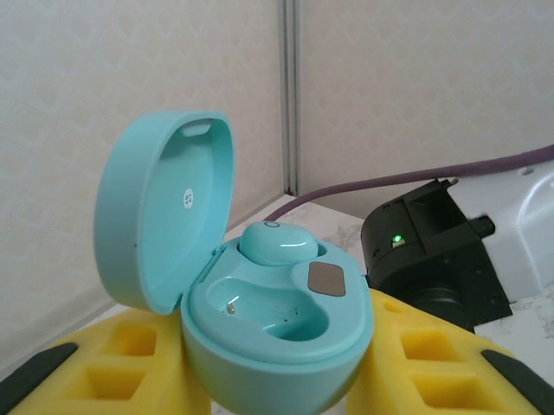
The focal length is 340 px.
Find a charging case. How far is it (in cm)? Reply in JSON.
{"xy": [243, 343], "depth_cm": 5.5}
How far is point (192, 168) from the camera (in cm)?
8.7
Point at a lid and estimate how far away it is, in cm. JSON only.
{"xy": [164, 199], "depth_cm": 7.6}
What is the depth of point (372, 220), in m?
0.22
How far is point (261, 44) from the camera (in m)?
0.69
